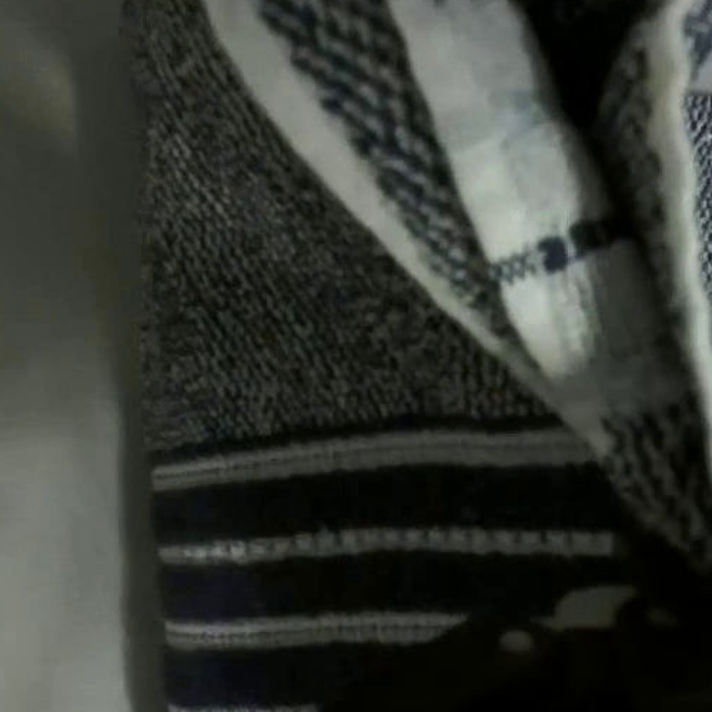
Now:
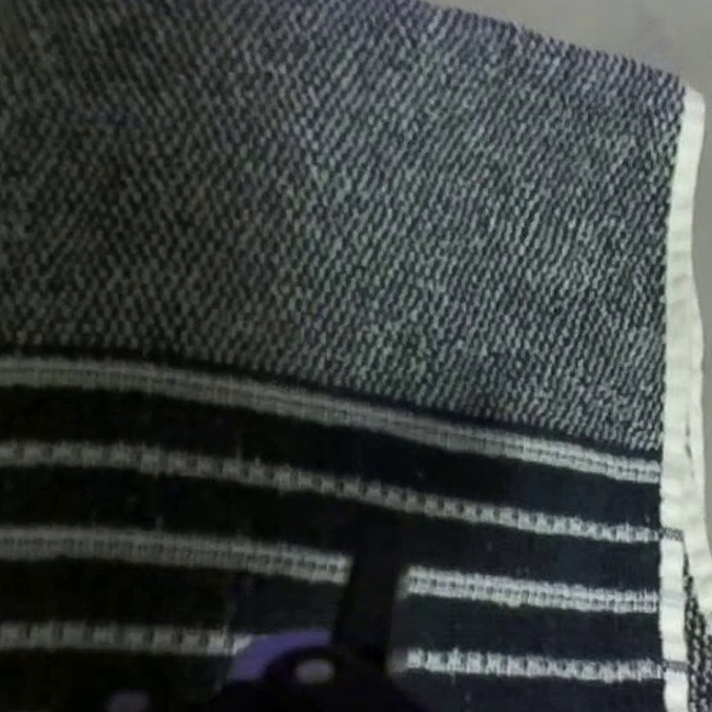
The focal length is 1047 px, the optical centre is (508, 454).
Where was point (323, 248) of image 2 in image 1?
hidden
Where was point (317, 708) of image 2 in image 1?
on the gripper
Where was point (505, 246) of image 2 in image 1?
hidden
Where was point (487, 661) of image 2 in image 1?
out of view
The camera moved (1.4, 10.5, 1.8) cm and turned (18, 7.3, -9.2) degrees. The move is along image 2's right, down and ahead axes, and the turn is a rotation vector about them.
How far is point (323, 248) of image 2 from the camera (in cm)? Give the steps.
Same point in image 1: hidden, so can't triangulate
Depth by eye: about 28.1 cm
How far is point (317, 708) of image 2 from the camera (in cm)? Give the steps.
Same point in image 1: it moves with the camera, so can't triangulate
Depth by eye: about 10.9 cm
